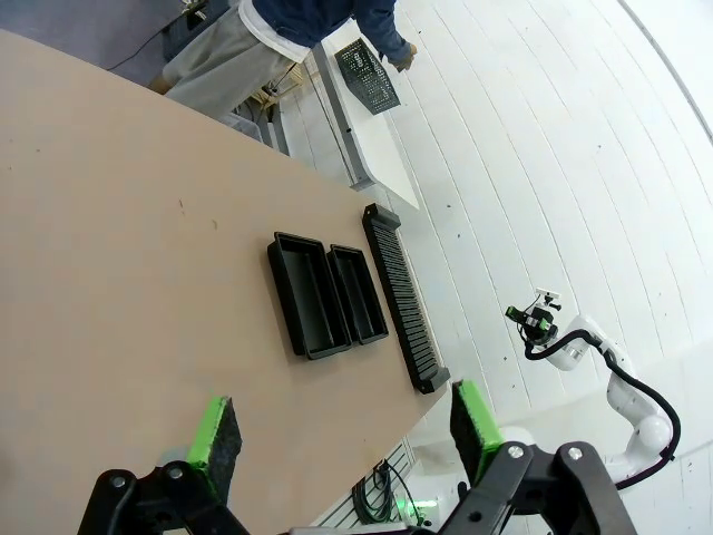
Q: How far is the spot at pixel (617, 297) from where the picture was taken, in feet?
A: 5.4
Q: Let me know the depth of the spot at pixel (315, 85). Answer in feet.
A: 8.5
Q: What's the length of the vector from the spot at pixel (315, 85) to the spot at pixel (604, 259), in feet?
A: 7.0
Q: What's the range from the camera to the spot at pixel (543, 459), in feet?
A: 0.3
